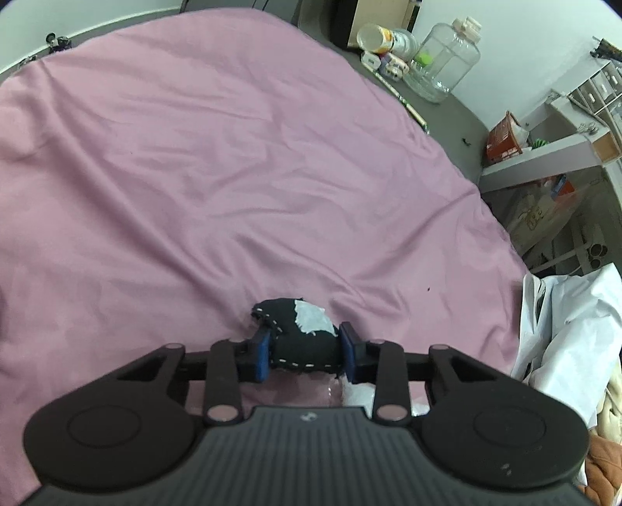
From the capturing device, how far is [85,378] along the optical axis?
0.104 metres

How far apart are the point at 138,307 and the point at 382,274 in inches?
6.41

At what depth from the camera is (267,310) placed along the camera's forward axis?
0.137 m

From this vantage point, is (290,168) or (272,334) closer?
(272,334)

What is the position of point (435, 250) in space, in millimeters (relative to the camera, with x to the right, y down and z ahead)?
(113, -9, 242)

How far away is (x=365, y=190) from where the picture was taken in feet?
0.783

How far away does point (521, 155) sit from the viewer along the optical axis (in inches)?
15.45

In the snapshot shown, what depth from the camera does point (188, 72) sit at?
0.203m

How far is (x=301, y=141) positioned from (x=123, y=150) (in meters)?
0.141

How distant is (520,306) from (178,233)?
35.4 centimetres

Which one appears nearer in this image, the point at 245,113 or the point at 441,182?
the point at 245,113

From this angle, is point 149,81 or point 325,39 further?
point 325,39

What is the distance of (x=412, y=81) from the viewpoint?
0.502m

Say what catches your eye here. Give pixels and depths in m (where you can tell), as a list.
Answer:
- pink bedsheet (233, 175): 0.188 m
- glass jar (443, 58)

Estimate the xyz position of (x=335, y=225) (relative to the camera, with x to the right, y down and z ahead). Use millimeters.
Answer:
(20, -25, 209)

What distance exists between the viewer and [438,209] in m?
0.269

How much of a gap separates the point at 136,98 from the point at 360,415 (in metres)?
0.247

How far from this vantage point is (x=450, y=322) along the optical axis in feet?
0.730
